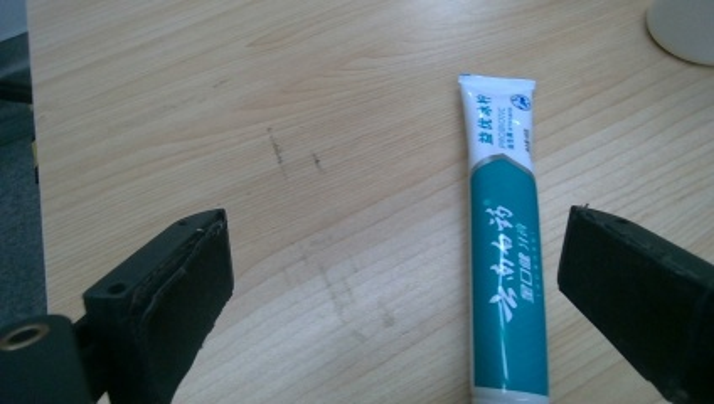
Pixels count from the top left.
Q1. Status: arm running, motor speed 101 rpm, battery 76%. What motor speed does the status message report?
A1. The reported motor speed is 101 rpm.

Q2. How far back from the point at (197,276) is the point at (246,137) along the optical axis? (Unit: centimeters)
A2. 15.9

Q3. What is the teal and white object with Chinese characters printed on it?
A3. A tube of toothpaste

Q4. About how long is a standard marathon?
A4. About 42.2 kilometres

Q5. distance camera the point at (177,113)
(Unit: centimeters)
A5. 25.0

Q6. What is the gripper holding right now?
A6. Nothing; its jaws are open

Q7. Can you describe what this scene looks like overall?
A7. The view looks down at a light wood-grain tabletop with a few dark scuff marks on it. A teal and white tube with Chinese writing lies on the table between two black gripper jaws. Part of a pale rounded object shows in the top right corner, and a dark floor area is visible at the left edge.

